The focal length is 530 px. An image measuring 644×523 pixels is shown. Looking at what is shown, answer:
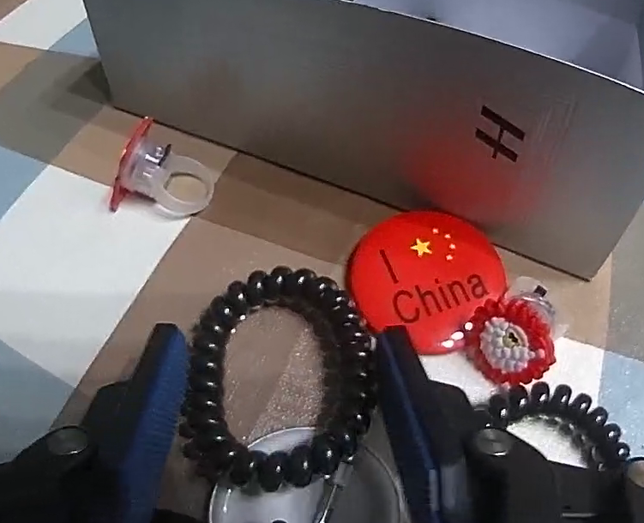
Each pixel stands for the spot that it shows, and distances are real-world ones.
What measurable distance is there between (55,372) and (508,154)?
13.1 centimetres

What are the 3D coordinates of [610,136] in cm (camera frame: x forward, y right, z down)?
(10.6, 6.7, -2.7)

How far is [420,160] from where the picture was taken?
140mm

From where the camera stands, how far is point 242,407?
12.5cm

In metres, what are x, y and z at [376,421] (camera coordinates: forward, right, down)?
(0.121, 0.013, 0.038)

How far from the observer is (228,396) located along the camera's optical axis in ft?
0.414

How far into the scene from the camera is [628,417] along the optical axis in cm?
12.0

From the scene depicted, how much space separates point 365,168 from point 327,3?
0.169 feet

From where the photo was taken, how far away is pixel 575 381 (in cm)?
12.7

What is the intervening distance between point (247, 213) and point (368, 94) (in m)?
0.053

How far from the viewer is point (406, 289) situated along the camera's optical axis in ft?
0.449

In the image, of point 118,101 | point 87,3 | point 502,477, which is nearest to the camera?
point 502,477

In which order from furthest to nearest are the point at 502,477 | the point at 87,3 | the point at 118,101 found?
1. the point at 118,101
2. the point at 87,3
3. the point at 502,477

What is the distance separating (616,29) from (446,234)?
0.111 meters

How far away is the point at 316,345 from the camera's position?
0.135 meters

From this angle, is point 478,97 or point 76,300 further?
point 76,300

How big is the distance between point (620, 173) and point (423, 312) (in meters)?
0.061

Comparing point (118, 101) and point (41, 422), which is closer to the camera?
point (41, 422)

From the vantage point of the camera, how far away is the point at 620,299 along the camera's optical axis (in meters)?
0.140

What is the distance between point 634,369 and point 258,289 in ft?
0.349

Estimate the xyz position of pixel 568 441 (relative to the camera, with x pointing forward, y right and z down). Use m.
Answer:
(0.117, 0.062, 0.046)

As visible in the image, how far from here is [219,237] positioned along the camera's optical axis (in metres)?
0.154

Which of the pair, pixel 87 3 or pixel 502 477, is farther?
pixel 87 3
